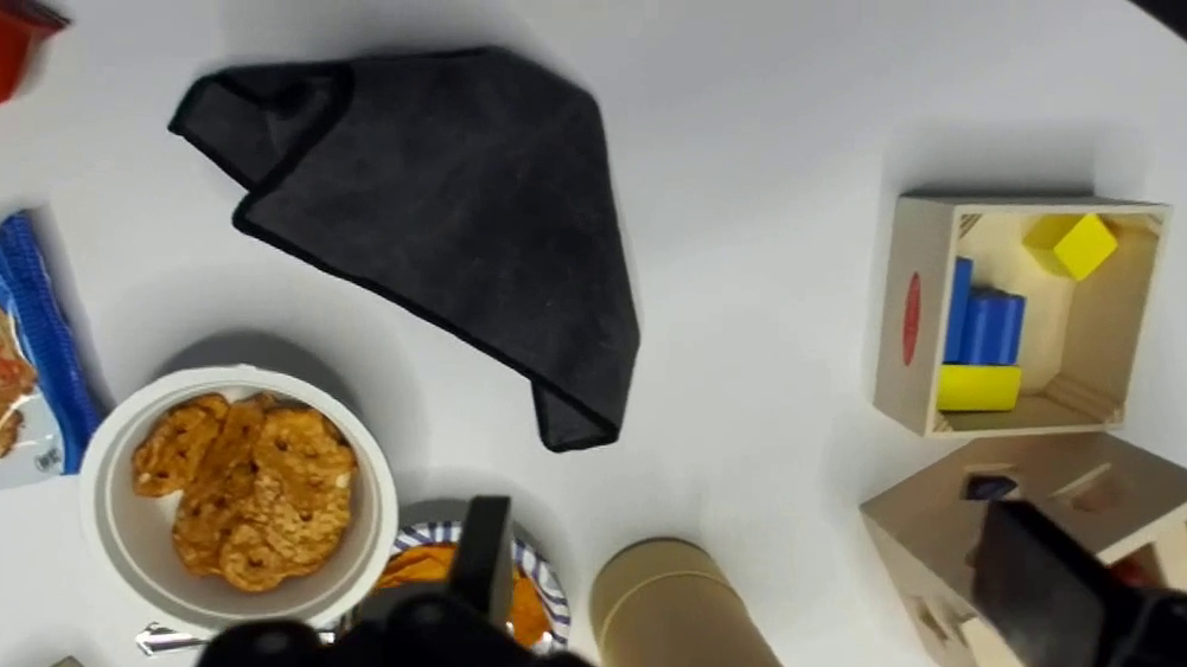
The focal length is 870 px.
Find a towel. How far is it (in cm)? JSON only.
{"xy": [451, 212], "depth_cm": 45.2}
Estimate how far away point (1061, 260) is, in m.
0.515
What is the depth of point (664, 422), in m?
0.535
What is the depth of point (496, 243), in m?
0.467
